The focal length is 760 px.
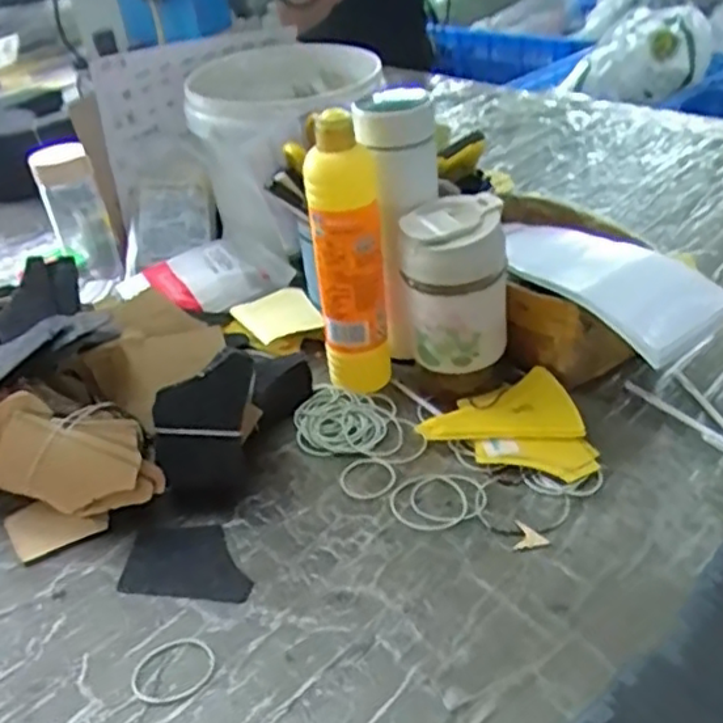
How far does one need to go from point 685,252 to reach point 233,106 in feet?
1.571

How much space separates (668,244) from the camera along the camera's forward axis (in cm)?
81.7

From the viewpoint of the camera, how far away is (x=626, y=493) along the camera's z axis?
1.759 ft

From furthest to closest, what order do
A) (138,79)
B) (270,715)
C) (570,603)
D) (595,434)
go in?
1. (138,79)
2. (595,434)
3. (570,603)
4. (270,715)

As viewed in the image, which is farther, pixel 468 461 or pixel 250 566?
pixel 468 461

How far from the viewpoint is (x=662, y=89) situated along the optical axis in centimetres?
171.3

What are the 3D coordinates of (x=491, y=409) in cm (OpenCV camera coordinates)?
(10.3, 3.8, 60.1)

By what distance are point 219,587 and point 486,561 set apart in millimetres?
176

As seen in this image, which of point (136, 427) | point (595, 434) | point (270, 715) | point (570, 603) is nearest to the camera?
point (270, 715)

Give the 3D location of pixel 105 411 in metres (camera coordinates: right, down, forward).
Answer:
(-0.181, 0.036, 0.536)

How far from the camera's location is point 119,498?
53.2 cm

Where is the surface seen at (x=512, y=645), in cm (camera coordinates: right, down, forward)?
(8.9, 16.8, 44.9)

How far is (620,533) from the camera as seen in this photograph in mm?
510

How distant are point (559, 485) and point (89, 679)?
0.333 metres

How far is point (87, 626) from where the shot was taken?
1.590 ft

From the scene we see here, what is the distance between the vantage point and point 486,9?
8.692 feet

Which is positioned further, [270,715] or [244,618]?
[244,618]

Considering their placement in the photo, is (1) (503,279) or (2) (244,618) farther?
(1) (503,279)

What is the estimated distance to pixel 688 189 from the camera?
90.2cm

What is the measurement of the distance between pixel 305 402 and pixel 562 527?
0.237 meters

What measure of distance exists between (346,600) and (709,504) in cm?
25.5

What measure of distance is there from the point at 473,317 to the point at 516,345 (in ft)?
0.229

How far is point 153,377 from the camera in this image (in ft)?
1.985
